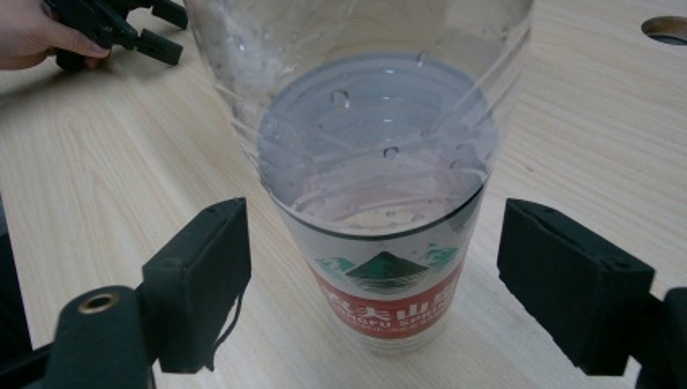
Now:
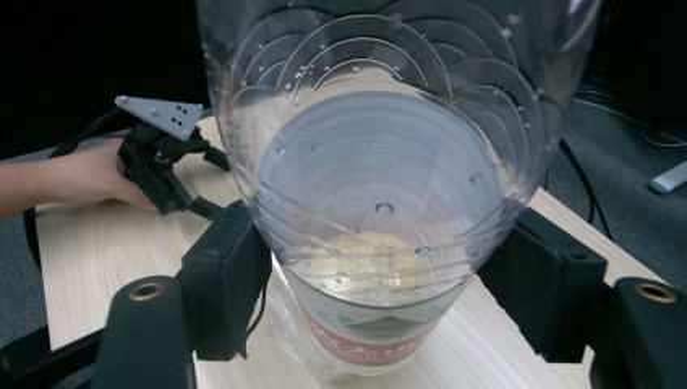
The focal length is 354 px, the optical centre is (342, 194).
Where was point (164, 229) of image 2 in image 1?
[119, 84]
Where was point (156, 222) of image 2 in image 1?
[109, 81]
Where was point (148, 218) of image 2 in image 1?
[101, 79]
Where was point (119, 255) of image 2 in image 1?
[71, 113]
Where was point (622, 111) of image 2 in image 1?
out of view
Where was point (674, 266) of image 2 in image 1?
out of view
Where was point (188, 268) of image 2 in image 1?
on the gripper
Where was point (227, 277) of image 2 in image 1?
on the gripper
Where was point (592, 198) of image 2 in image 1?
hidden
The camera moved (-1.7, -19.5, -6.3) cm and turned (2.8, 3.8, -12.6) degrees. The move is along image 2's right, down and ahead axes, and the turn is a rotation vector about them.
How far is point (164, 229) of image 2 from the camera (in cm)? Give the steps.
In image 1: (119, 84)
Lens distortion: small
With the camera's turn undone = (119, 84) rotated by (-2.8, -3.8, 12.6) degrees = (118, 49)
Disparity in y = 49 - 229 = -180 px
Pixels from centre = 49 - 194 = -145 px
Depth = (focal length * move down - pixels from centre * move ahead) / disparity = (354 * (-19.5) - (-145) * (-6.3)) / (-180) = (-6903 - 913.5) / (-180) = -7816.5 / (-180) = 43.4 cm
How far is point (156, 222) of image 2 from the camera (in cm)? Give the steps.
In image 1: (109, 81)
Lens distortion: small
With the camera's turn undone = (109, 81) rotated by (-2.8, -3.8, 12.6) degrees = (108, 43)
Disparity in y = 43 - 222 = -179 px
Pixels from centre = 43 - 194 = -151 px
Depth = (focal length * move down - pixels from centre * move ahead) / disparity = (354 * (-19.5) - (-151) * (-6.3)) / (-179) = (-6903 - 951.3) / (-179) = -7854.3 / (-179) = 43.9 cm
